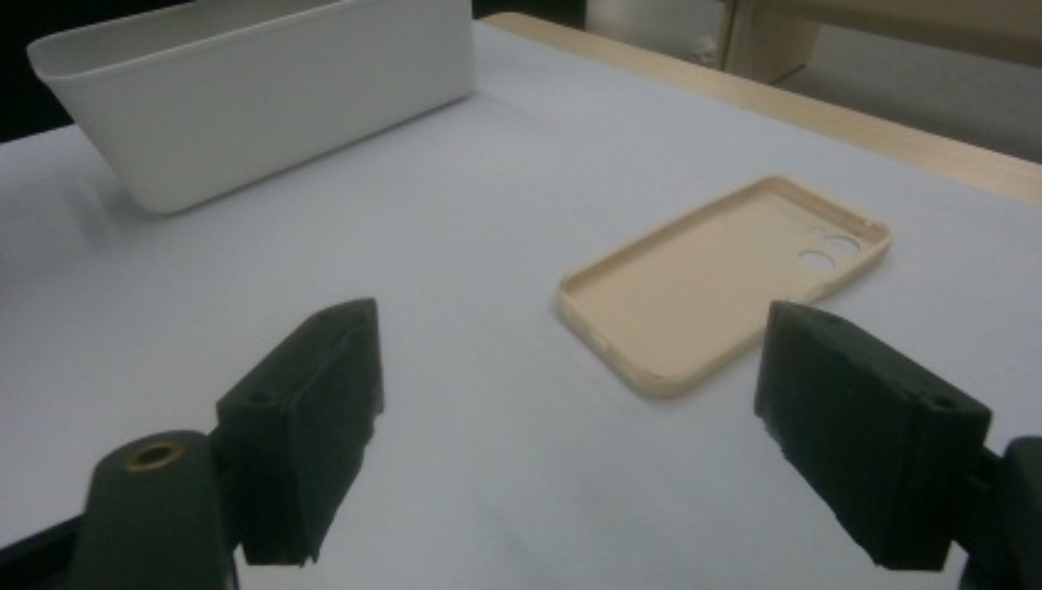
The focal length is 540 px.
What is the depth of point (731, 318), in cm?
25.2
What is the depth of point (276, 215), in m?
0.338
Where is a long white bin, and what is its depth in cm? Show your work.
Pixel: (212, 89)
Opposite edges: (85, 130), (470, 38)
Apparent size = √((470 - 85)² + (130 - 38)²) = 396 px
Actual size ≈ 25.5 cm
Distance = focal length · actual size / apparent size = 540 · 25.5 / 396 = 34.8 cm
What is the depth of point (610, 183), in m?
0.341
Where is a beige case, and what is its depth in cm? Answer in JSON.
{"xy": [664, 306], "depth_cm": 26.0}
